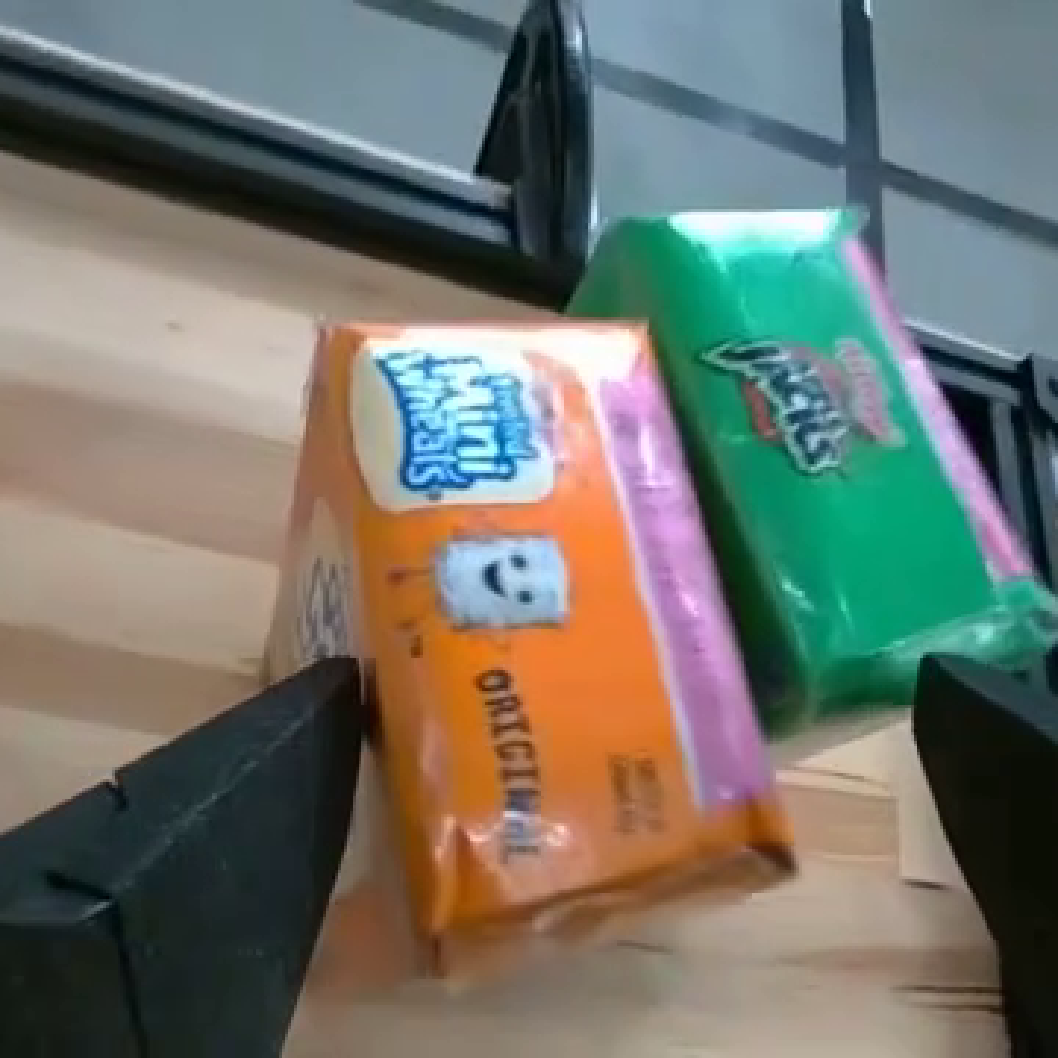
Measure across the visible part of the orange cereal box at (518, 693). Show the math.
Actual span ≈ 7.0 cm
Endpoints: (452, 328), (563, 938)
Span in pixels = √((563 − 452)² + (938 − 328)²) = 620 px
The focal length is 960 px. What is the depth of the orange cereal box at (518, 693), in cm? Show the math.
Distance from the camera = focal length × actual span ÷ span in pixels = 960 × 7.0 ÷ 620 = 10.8 cm
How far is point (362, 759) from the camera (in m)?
0.11
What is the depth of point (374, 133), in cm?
140.2
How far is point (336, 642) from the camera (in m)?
0.12
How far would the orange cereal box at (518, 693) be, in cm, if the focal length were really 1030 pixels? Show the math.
Distance from the camera = focal length × actual span ÷ span in pixels = 1030 × 7.0 ÷ 620 = 11.6 cm
